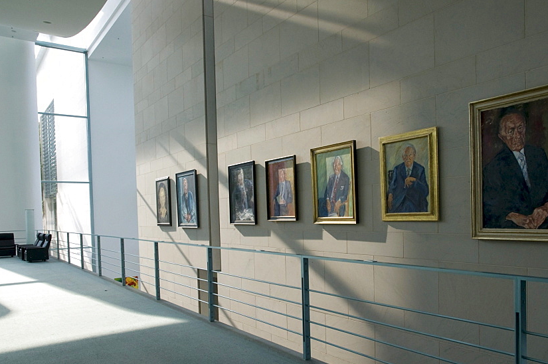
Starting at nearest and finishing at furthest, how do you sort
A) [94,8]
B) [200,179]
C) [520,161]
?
[520,161] < [200,179] < [94,8]

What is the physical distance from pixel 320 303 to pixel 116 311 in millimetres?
3082

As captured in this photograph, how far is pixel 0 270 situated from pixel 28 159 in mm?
6466

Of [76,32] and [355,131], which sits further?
[76,32]

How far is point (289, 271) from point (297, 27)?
3589 mm

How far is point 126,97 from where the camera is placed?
21.8 meters

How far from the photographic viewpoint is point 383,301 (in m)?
5.44

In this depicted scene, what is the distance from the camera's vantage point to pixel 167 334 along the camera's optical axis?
569 cm

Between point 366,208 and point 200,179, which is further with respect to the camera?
point 200,179

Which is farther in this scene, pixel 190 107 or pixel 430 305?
pixel 190 107

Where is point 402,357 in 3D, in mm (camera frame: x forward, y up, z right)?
(5214, -1995, 1455)

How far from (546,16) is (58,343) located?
5929 mm

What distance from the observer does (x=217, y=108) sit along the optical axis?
8971 mm

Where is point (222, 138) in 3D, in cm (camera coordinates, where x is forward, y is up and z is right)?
(888, 81, -95)

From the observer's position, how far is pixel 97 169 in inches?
824

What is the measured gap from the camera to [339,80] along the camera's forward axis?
6030mm

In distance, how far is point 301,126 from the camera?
22.2 feet

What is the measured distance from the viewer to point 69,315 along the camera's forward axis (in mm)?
6936

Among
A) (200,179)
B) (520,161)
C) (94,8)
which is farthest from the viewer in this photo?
(94,8)

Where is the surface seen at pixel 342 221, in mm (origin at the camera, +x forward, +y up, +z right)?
(5963, -506, 876)

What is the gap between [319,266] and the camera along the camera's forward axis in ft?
21.5

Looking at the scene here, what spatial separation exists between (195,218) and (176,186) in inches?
47.2

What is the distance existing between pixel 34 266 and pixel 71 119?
29.2 ft
